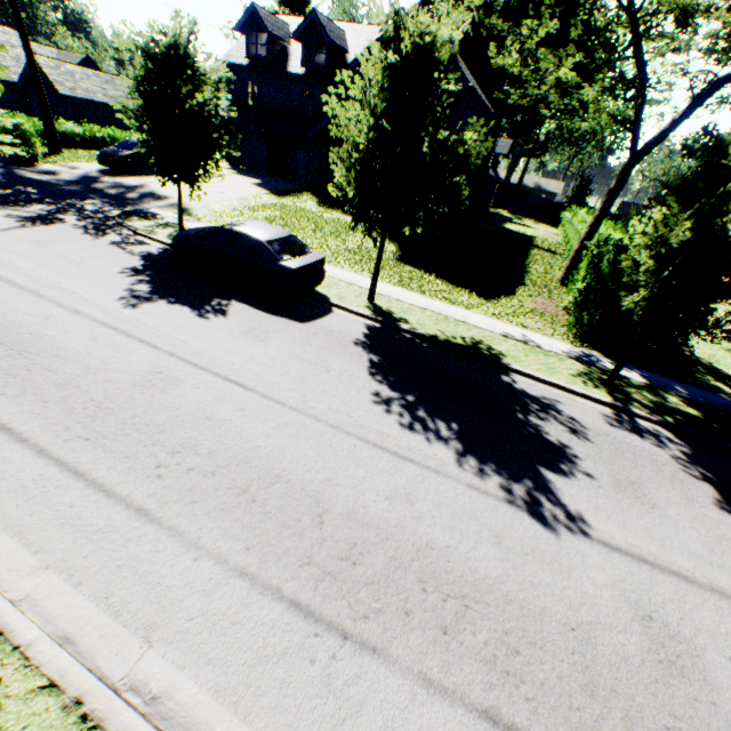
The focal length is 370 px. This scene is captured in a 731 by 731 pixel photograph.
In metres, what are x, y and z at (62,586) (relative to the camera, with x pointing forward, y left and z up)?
(3.53, 2.93, -2.14)

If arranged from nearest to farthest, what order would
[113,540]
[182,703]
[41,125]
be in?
[182,703] < [113,540] < [41,125]

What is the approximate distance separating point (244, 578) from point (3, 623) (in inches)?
77.3

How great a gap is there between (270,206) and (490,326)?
50.6 feet

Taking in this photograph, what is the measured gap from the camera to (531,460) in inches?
255

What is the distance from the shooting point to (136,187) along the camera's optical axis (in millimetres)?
19531

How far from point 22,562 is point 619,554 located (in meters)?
7.15

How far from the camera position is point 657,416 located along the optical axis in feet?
28.3

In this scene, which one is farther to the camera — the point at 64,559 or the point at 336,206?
the point at 336,206

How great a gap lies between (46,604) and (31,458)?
2082mm

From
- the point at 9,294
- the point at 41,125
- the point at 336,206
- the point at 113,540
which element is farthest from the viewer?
the point at 41,125

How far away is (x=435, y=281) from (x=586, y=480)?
1019 centimetres

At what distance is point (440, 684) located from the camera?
135 inches

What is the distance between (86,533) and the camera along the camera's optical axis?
399 centimetres

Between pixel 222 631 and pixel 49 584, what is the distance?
1738 mm

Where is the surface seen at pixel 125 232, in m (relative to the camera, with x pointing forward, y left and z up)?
(13.20, 8.69, 4.81)

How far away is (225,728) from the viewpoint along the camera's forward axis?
292cm

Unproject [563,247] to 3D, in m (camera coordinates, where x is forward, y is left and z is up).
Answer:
(24.45, -13.26, 7.91)

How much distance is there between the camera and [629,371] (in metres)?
10.7

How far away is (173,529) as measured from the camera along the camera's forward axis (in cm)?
421

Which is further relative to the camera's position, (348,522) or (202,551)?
(348,522)

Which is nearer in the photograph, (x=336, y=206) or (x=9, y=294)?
(x=9, y=294)

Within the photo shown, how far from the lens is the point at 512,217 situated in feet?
134
